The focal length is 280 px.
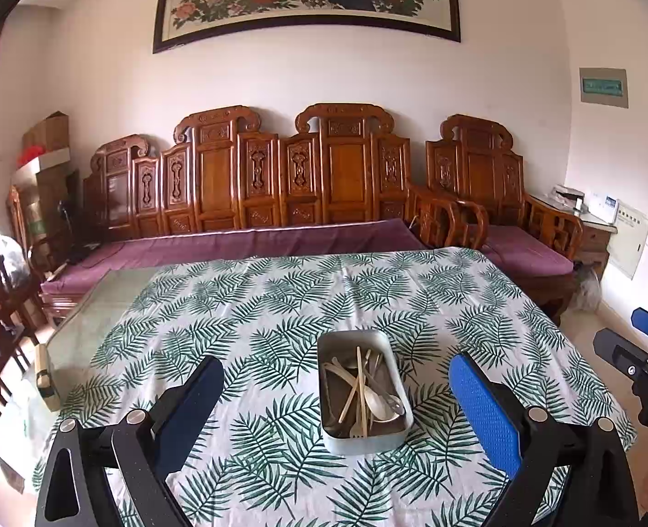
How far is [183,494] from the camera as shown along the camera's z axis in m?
0.246

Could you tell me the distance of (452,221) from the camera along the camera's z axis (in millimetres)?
937

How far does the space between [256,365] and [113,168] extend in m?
1.692

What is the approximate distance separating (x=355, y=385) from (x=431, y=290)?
0.385m

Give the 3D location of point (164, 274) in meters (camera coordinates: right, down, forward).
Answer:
(-0.509, 0.031, 0.793)

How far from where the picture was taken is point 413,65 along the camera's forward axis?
125.2 centimetres

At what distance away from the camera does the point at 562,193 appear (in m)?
1.372

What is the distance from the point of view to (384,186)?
4.755ft

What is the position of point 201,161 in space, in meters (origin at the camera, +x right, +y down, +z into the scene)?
(-0.678, -0.564, 1.381)

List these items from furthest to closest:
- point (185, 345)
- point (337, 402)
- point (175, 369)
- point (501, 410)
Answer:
point (185, 345)
point (175, 369)
point (337, 402)
point (501, 410)

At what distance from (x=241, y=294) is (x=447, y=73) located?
5.297 feet

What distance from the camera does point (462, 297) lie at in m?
0.651

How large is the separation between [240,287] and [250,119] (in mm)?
1045

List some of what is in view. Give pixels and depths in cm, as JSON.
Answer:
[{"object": "steel spoon", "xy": [377, 403], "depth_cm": 36.5}, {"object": "rectangular grey metal tray", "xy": [359, 440], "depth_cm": 29.8}]

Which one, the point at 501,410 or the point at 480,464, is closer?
the point at 501,410

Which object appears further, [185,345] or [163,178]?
[163,178]

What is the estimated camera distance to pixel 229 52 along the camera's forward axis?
3.884 ft

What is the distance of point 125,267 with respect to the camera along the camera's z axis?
1101mm
